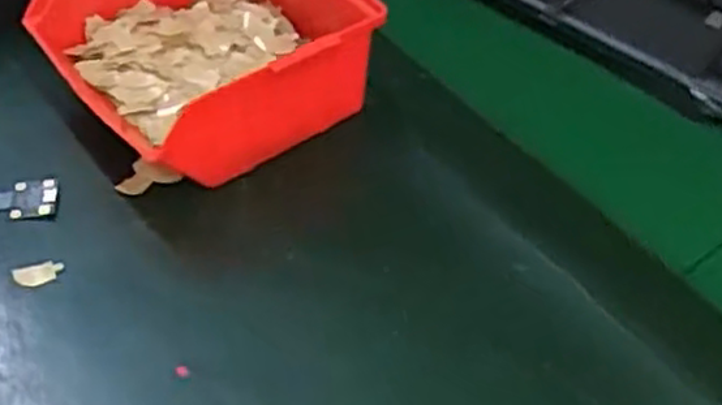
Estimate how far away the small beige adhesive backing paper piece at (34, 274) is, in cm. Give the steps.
Edge pixels: (12, 278), (65, 266)
Actual span ≈ 2.3 cm
Span in pixels = √((65 - 12)² + (278 - 266)²) = 54 px
Focal length ≈ 880 px
Distance from the camera = focal length · actual span / span in pixels = 880 · 2.3 / 54 = 37.5 cm
